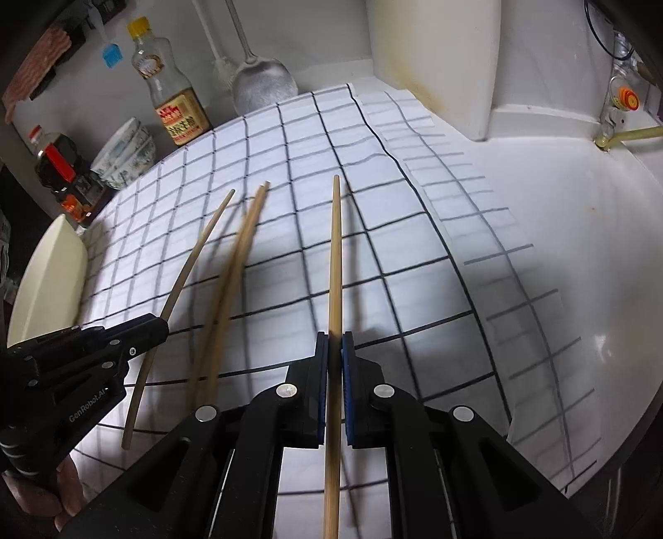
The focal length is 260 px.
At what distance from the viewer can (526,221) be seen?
0.521ft

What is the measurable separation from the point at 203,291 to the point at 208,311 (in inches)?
0.78

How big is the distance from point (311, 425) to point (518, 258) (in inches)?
6.68

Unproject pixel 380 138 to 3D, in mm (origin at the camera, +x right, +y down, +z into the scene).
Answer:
(49, -148, 228)

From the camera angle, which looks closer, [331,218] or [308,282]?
[308,282]

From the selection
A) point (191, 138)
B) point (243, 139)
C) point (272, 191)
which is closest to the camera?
point (272, 191)

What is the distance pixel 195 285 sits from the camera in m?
0.187

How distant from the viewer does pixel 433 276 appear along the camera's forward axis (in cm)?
15.1

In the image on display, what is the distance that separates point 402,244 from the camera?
166 millimetres

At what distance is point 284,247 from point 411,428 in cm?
15.3

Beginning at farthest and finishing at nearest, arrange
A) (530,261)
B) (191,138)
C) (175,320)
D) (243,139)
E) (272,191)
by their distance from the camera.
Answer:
1. (191,138)
2. (243,139)
3. (272,191)
4. (175,320)
5. (530,261)

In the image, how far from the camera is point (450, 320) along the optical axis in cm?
13.7

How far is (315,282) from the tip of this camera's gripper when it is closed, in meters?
0.054

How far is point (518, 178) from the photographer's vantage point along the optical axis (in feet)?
0.594

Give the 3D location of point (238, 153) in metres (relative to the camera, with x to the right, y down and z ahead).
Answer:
(-0.114, -0.157, 0.266)

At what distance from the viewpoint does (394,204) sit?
7.18 inches

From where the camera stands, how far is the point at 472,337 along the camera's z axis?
0.426 feet

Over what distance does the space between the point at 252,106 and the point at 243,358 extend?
326 millimetres

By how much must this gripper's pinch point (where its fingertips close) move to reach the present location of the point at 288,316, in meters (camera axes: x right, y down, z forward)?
(-0.029, -0.016, 0.031)

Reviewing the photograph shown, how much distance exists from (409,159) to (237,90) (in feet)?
0.856

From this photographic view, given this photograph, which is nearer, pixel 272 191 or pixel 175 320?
pixel 175 320

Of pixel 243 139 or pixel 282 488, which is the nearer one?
pixel 282 488

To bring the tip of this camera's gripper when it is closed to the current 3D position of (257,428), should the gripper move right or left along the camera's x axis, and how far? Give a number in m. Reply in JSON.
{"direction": "left", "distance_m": 0.022}

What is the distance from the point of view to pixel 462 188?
184 millimetres

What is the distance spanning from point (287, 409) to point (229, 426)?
2.0cm

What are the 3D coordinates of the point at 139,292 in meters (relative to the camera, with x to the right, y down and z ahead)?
(-0.190, 0.009, 0.199)

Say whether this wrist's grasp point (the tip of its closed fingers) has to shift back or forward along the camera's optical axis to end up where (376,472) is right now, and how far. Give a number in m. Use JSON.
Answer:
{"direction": "back", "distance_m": 0.024}
